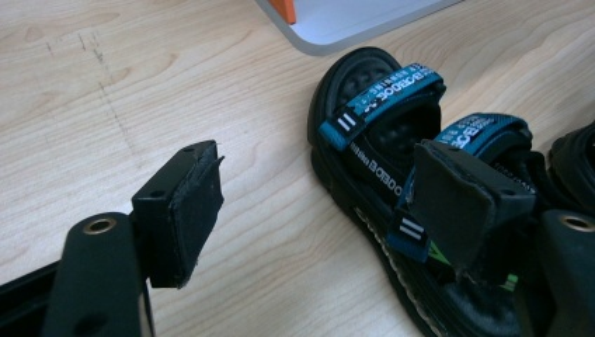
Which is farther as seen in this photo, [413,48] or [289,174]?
[413,48]

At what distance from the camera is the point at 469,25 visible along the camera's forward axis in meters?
0.298

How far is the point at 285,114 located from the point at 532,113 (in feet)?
0.693

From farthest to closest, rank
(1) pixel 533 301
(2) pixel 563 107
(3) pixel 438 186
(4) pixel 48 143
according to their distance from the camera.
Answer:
1. (2) pixel 563 107
2. (4) pixel 48 143
3. (3) pixel 438 186
4. (1) pixel 533 301

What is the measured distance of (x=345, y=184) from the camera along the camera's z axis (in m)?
0.172

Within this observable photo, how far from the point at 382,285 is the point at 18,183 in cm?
20.9

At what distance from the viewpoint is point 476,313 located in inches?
5.38

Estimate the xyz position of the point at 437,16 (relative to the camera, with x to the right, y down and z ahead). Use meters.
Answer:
(0.139, -0.149, 0.296)

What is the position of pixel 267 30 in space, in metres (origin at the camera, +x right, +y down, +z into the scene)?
(-0.024, -0.113, 0.249)

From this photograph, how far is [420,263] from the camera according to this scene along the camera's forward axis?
14.6 cm

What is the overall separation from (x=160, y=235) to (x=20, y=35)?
236 millimetres

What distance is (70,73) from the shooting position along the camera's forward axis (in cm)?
20.2

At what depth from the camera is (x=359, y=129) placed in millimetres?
156

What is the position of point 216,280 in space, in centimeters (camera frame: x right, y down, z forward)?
(-4.2, 5.9, 15.9)

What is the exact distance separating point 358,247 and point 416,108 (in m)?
0.086

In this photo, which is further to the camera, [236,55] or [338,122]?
[236,55]

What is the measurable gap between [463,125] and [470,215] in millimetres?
71

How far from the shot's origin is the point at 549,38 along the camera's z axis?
0.311 metres

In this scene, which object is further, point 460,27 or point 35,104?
point 460,27

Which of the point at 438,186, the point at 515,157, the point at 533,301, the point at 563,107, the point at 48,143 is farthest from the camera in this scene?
the point at 563,107

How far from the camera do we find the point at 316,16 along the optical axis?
0.253 meters

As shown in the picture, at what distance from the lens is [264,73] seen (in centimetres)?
22.7

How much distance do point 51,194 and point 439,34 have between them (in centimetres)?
32.6
